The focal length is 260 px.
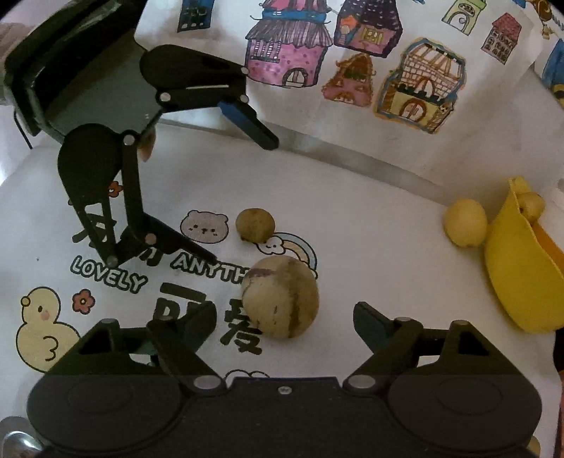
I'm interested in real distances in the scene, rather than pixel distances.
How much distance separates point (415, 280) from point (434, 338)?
163mm

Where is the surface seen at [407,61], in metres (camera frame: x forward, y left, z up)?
(0.186, -0.116, 0.172)

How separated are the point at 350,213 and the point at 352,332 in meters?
0.12

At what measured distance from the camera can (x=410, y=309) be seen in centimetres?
20.2

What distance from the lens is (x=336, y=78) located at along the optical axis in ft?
0.69

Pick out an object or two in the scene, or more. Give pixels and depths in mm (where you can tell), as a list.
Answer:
- tablecloth [370,247]: 233 mm
- bowl [522,282]
- large pale fruit [280,298]: 140 mm
- small fruit [255,224]: 192 mm
- pale yellow fruit [465,222]: 245 mm

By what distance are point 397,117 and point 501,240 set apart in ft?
0.59

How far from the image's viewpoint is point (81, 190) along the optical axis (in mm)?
114

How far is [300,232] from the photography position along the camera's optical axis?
0.734ft

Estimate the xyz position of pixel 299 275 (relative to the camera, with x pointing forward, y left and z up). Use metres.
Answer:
(0.148, -0.008, -0.018)

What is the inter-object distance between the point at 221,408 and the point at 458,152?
1.076ft

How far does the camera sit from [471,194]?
287mm

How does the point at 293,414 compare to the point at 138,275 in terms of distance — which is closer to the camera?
the point at 293,414

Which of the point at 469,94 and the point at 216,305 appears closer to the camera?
the point at 216,305

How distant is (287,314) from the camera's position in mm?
140

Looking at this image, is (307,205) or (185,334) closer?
(185,334)

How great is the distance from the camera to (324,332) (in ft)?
0.57

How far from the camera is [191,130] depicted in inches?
10.78
